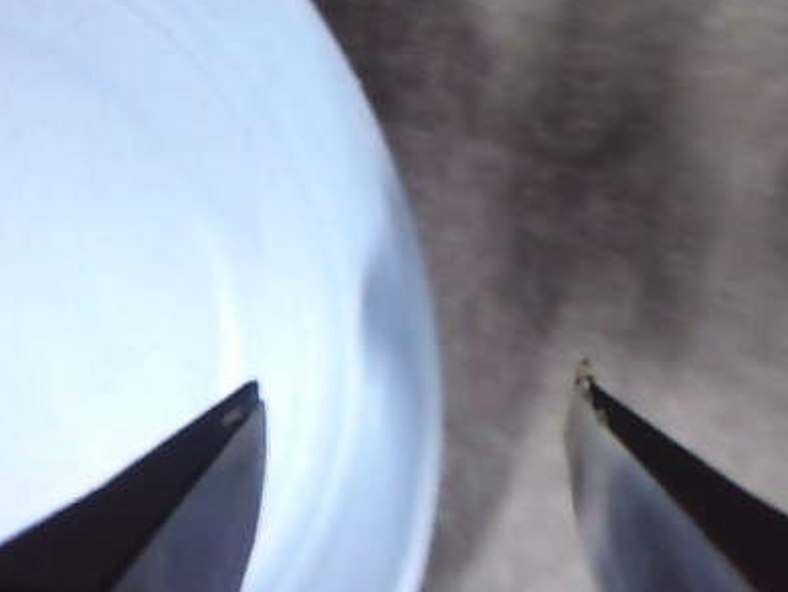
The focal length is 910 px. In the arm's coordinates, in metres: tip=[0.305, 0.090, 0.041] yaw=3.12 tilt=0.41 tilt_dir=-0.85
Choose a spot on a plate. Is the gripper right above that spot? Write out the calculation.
Plate: pixel (81, 190)
Spot straight below the gripper: (448, 422)
Offset right in the picture ≈ -0.073 m
Offset up in the picture ≈ 0.032 m
Picture right, in the arm's axes = (cos(yaw), sin(yaw)) = (cos(3.12), sin(3.12)) = (-1.000, 0.022)
Picture up, in the arm's axes = (-sin(yaw), cos(yaw)) = (-0.022, -1.000)
Move = offset right · picture right + offset up · picture up = -0.073 · (-1.000, 0.022) + 0.032 · (-0.022, -1.000) = (0.072, -0.034) m
Goal = tip + move = (0.305, 0.090) + (0.072, -0.034) = (0.377, 0.056) m
Distance to move = √(0.072² + (-0.034)²) = 0.080 m
Lined up (within 0.02 m)? 0.080 ≥ 0.02, so no
